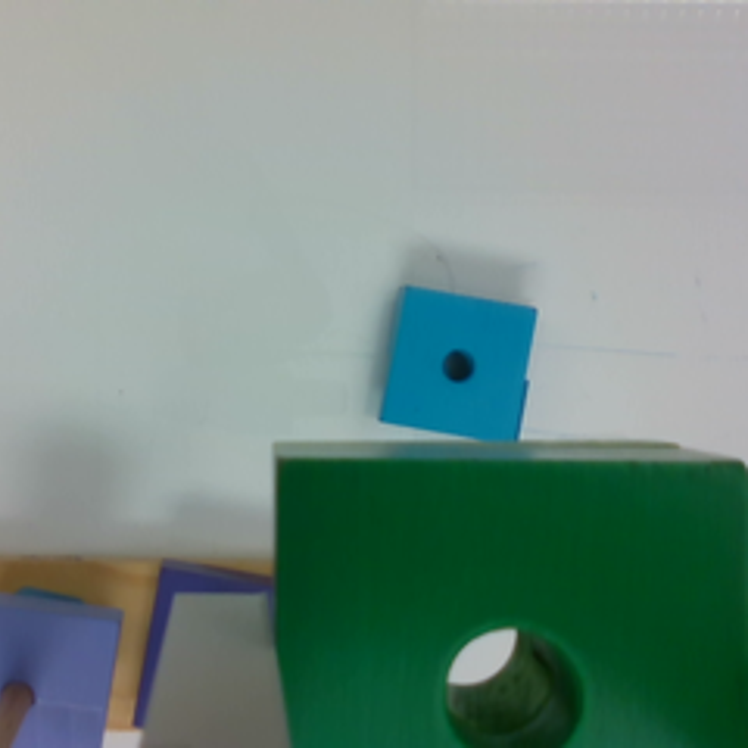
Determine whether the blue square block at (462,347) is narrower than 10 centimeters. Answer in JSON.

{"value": true}

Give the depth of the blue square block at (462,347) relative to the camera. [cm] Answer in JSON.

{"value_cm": 47.8}

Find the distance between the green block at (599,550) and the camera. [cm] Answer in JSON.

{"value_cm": 10.7}

